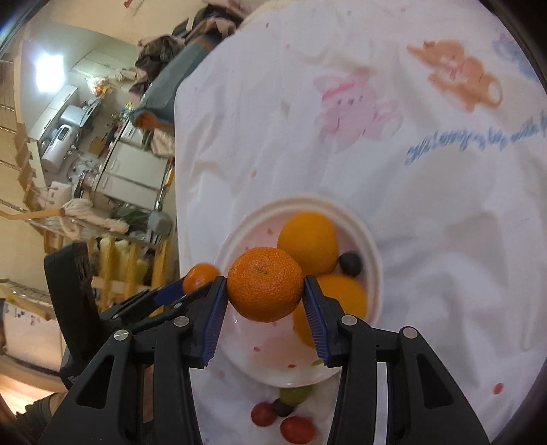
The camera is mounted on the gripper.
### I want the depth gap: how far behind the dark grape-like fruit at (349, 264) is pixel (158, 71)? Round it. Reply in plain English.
by 39 cm

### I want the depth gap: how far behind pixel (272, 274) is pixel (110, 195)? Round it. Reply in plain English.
by 173 cm

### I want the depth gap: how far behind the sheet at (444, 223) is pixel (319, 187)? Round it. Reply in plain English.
by 10 cm

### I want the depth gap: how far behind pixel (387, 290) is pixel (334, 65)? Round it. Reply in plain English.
by 9 cm

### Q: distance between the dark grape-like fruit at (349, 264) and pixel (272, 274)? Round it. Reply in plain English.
About 9 cm apart.

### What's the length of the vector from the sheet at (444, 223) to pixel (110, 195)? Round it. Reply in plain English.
Straight line: 254 cm.

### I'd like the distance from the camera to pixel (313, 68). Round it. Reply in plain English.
I'd estimate 27 cm.

